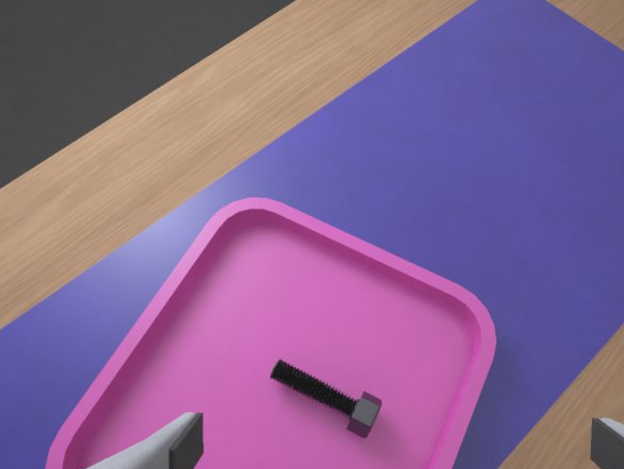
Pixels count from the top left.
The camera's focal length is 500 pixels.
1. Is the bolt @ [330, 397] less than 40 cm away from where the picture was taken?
yes
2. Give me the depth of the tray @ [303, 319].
29.1 cm
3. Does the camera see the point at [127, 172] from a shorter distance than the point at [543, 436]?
no
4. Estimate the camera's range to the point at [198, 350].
28.3 cm
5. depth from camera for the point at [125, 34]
160.5 cm
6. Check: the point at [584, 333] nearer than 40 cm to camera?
yes
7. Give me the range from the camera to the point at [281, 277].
30.3 cm
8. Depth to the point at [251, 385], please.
27.3 cm
